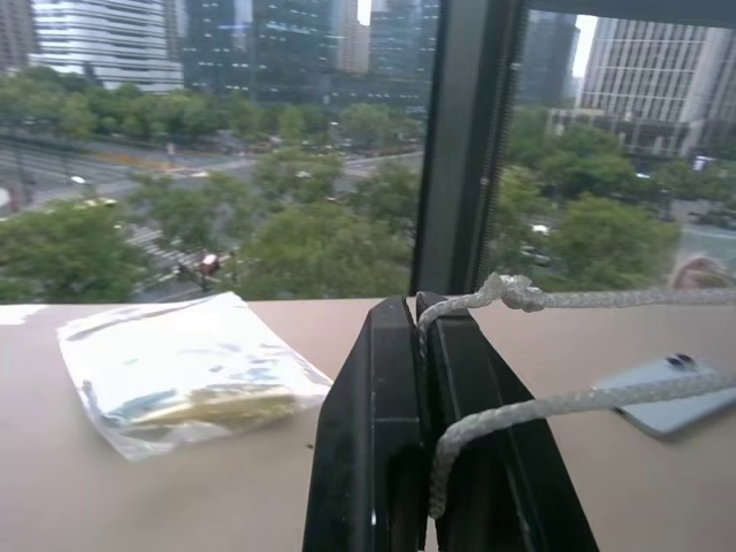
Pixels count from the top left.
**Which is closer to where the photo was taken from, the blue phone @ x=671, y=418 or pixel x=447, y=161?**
blue phone @ x=671, y=418

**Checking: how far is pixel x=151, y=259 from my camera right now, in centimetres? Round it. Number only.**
108

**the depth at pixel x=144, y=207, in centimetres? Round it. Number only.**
103

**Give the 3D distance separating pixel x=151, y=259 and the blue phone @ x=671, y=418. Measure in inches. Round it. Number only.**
42

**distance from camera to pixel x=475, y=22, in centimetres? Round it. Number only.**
81

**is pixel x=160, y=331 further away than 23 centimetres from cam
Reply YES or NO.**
YES

